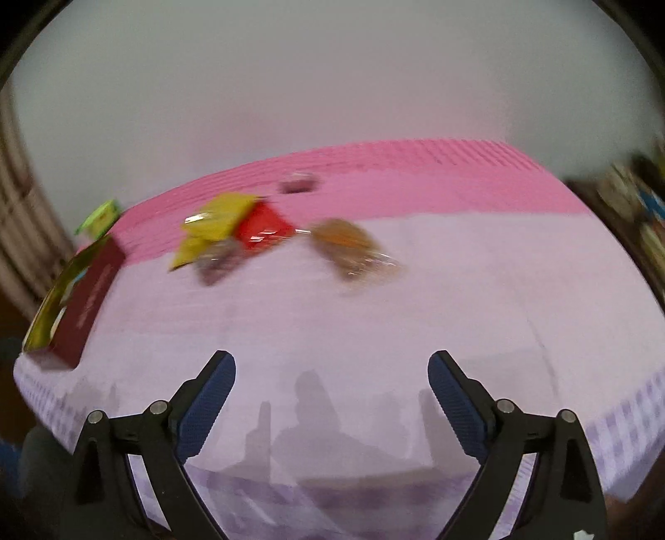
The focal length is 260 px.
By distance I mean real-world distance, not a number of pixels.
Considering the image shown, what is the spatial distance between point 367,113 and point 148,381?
1.763 ft

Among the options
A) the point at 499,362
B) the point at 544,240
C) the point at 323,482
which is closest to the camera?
the point at 323,482

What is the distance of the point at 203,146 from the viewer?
0.462m

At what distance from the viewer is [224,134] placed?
1.465 feet

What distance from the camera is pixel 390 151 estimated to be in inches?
15.80

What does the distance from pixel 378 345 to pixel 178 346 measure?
16.9 centimetres

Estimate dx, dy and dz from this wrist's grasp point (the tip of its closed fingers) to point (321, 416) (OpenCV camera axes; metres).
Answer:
(-0.007, 0.044, 0.009)

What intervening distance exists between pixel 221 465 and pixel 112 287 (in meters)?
0.330

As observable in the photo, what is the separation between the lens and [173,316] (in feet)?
0.716

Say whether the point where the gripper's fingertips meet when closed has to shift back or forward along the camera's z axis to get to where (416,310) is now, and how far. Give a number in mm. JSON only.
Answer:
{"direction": "forward", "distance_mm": 49}

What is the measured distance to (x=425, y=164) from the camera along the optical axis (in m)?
0.348

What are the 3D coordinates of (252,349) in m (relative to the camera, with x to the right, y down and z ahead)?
(-0.059, 0.050, 0.179)

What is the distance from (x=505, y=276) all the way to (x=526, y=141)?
0.494 meters

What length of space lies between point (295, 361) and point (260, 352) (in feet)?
0.094

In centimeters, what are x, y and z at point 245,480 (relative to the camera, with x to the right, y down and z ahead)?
(-5.2, 11.9, 11.3)

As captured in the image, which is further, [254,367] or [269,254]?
[269,254]

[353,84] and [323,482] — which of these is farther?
[353,84]

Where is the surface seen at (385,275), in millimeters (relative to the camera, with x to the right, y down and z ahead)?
(44, -5, 208)

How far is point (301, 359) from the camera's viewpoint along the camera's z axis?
0.552 feet

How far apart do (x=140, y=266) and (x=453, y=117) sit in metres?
0.626

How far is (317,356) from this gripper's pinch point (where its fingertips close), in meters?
0.042

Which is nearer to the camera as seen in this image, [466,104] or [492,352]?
[492,352]

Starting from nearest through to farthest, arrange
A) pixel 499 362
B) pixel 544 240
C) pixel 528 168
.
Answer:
1. pixel 499 362
2. pixel 544 240
3. pixel 528 168

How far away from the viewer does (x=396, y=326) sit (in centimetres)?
17.3

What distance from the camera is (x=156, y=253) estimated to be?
31.5cm

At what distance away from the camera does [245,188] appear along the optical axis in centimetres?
39.5

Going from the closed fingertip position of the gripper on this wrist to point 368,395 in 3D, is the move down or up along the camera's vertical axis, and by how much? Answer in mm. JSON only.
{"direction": "down", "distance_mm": 32}
